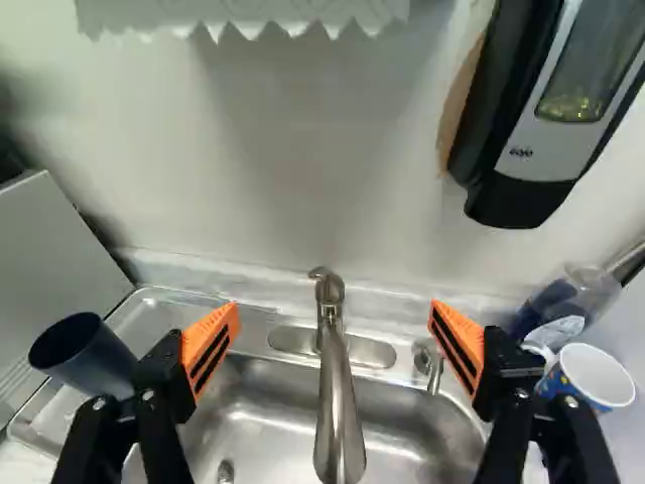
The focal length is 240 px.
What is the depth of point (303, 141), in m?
0.349
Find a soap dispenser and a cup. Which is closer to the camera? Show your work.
Soap dispenser: at (544, 121), depth ~ 20.6 cm
Cup: at (85, 356), depth ~ 31.1 cm
Compare the depths: 20.6 < 31.1
Answer: soap dispenser
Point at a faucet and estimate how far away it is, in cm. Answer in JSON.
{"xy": [339, 403], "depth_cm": 23.8}
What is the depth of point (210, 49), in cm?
29.5
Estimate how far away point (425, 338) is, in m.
0.510
